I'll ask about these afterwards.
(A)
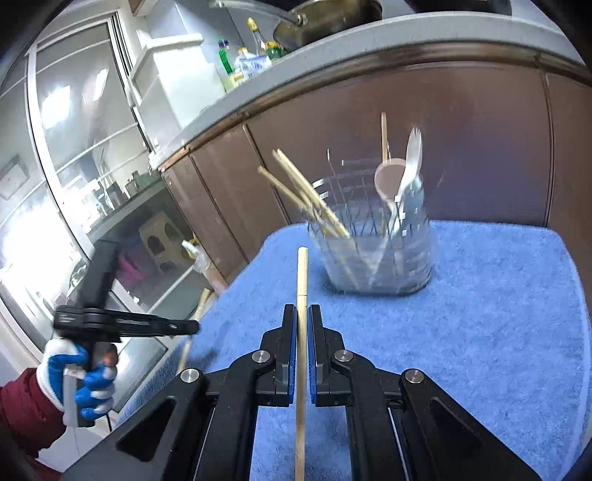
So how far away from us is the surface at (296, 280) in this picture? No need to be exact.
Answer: 37 cm
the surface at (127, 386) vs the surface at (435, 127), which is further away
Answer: the surface at (127, 386)
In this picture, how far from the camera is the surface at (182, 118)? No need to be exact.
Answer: 50 cm
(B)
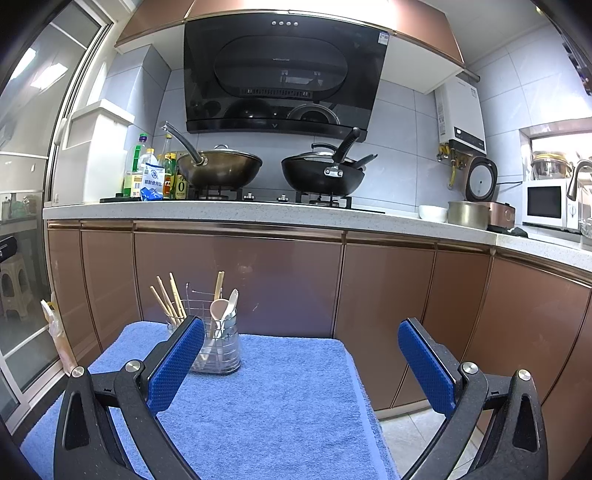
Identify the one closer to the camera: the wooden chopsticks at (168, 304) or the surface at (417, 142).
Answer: the wooden chopsticks at (168, 304)
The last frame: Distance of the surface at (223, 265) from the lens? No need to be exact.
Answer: 53 cm
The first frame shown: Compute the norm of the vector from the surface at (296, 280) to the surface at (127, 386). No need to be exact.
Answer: 117 cm
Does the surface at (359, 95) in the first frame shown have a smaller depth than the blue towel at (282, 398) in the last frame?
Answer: yes
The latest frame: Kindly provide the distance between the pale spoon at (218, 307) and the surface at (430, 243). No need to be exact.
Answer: 57 cm
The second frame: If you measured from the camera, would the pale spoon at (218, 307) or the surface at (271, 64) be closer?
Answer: the pale spoon at (218, 307)
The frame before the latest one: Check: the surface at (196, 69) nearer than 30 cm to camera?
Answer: no
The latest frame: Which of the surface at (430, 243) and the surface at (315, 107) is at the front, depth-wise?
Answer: the surface at (430, 243)
